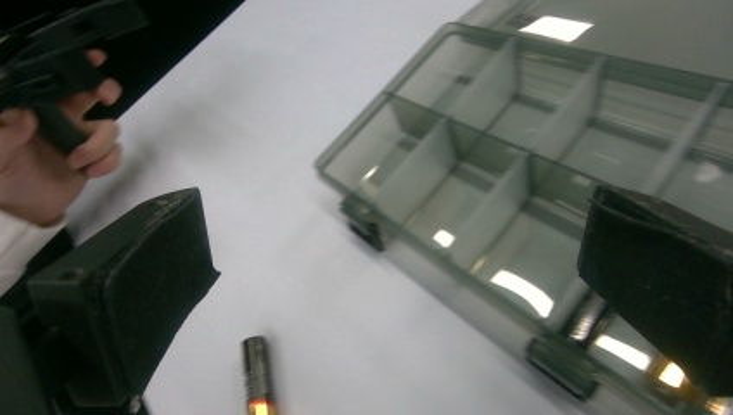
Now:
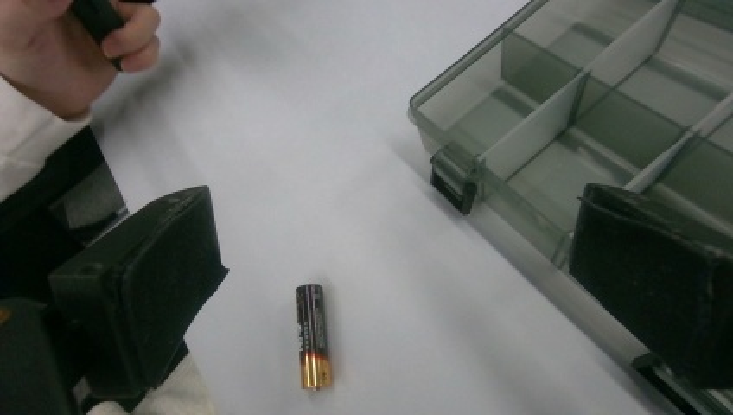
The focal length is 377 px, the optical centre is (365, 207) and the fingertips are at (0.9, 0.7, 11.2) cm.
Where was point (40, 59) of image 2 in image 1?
[14, 180]
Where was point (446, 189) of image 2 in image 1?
[360, 232]
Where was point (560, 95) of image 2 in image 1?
[432, 140]
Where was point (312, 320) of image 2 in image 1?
[255, 370]
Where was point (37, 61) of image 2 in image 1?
[10, 182]
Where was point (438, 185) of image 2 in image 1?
[356, 230]
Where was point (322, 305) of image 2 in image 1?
[265, 353]
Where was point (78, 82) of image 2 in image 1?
[51, 193]
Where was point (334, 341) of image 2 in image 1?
[279, 385]
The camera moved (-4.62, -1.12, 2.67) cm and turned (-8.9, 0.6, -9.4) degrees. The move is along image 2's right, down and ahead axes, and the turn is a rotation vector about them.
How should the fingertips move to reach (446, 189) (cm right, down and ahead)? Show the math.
Match in image 1: (360, 232)
Lens distortion: small
Without the rotation = (360, 232) rotated by (8.9, -0.6, 9.4) degrees = (357, 172)
Shift in x = 357 - 446 = -89 px
Pixels from centre = 357 - 365 = -8 px
Depth = (focal length * move right - pixels from centre * move ahead) / shift = (377 * (-4.62) - (-8) * 2.67) / (-89) = (-1741.74 - (-21.36)) / (-89) = -1720.38 / (-89) = 19.3 cm
Right of the camera = (x - centre x) * depth / focal length = (446 - 365) * 19.3 / 377 = 4.1 cm
Down from the camera = (y - centre y) * depth / focal length = (189 - 207) * 19.3 / 377 = -0.9 cm
From the fingertips = (right, down, depth) - fingertips = (4.1, -0.9, 19.3) - (0.9, 0.7, 11.2) = (3.2, -1.6, 8.1) cm
Is that point where the fingertips would close? no
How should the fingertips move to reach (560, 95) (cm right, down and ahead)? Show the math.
Match in image 1: (432, 140)
Lens distortion: small
Without the rotation = (432, 140) rotated by (8.9, -0.6, 9.4) degrees = (446, 90)
Shift in x = 446 - 560 = -114 px
Pixels from centre = 446 - 365 = 81 px
Depth = (focal length * move right - pixels from centre * move ahead) / shift = (377 * (-4.62) - 81 * 2.67) / (-114) = (-1741.74 - 216.27) / (-114) = -1958.01 / (-114) = 17.2 cm
Right of the camera = (x - centre x) * depth / focal length = (560 - 365) * 17.2 / 377 = 8.9 cm
Down from the camera = (y - centre y) * depth / focal length = (95 - 207) * 17.2 / 377 = -5.1 cm
From the fingertips = (right, down, depth) - fingertips = (8.9, -5.1, 17.2) - (0.9, 0.7, 11.2) = (8.0, -5.8, 6.0) cm
Is that point where the fingertips would close? no
